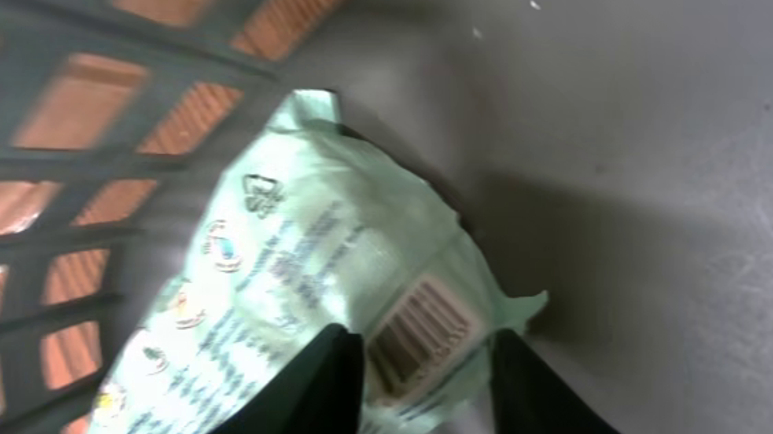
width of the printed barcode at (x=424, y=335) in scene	15 millimetres
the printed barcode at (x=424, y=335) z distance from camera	87 millimetres
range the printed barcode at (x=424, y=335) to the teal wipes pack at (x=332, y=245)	26 millimetres
